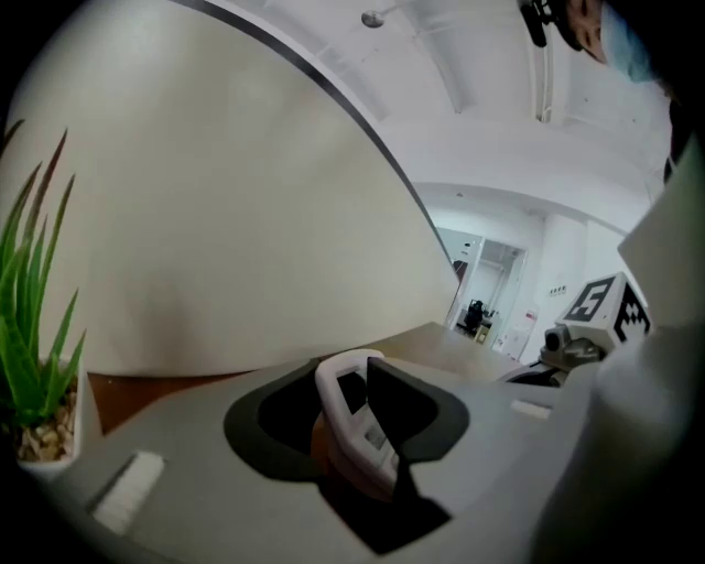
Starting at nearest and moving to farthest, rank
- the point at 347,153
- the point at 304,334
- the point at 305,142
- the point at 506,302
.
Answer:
the point at 305,142, the point at 347,153, the point at 304,334, the point at 506,302

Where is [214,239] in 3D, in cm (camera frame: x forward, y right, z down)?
(8.4, -8.5, -2.5)

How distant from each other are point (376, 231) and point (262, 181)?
0.446 ft

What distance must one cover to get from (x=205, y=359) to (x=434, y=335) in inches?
21.58

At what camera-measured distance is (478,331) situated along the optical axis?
352.9cm

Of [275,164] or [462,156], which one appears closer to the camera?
[275,164]

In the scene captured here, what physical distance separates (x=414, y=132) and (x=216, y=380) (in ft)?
10.787

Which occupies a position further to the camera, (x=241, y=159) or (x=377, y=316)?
(x=377, y=316)

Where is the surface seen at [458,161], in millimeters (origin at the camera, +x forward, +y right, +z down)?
(1621, 1354, -1503)

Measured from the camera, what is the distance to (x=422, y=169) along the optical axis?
1.955 meters

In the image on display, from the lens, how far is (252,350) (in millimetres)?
124

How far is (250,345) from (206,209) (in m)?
0.107

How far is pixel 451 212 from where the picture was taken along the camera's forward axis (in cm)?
318.2

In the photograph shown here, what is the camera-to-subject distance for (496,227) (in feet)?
8.885

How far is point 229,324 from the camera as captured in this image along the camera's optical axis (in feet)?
0.345

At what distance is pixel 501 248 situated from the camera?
3.009m

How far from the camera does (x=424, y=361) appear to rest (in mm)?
274
